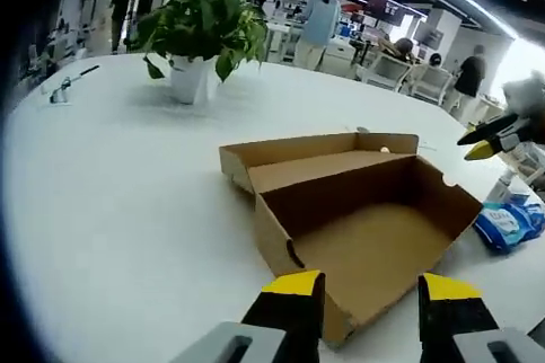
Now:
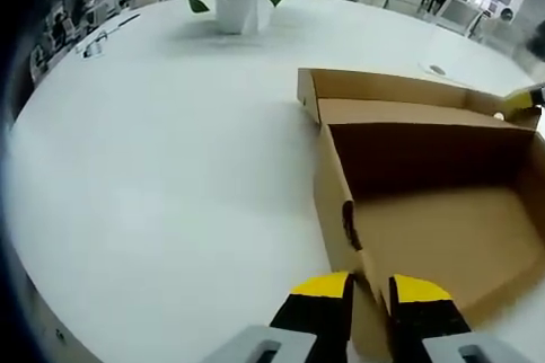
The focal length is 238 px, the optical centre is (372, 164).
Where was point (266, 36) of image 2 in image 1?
[214, 106]
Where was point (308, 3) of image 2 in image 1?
[250, 71]
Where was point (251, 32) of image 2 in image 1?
[201, 102]
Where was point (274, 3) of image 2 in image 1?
[222, 79]
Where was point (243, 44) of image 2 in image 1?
[194, 115]
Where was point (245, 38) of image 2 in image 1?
[196, 109]
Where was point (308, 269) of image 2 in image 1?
hidden
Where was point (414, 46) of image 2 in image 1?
[343, 108]
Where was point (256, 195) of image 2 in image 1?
[223, 246]
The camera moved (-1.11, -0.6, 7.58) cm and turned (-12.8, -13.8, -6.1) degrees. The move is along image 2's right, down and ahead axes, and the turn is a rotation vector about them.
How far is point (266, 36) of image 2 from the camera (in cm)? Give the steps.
In image 1: (214, 106)
Lens distortion: too large to triangulate
Estimated depth: about 42.9 cm
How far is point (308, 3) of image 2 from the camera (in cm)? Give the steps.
In image 1: (250, 71)
Lens distortion: too large to triangulate
Estimated depth: about 68.0 cm
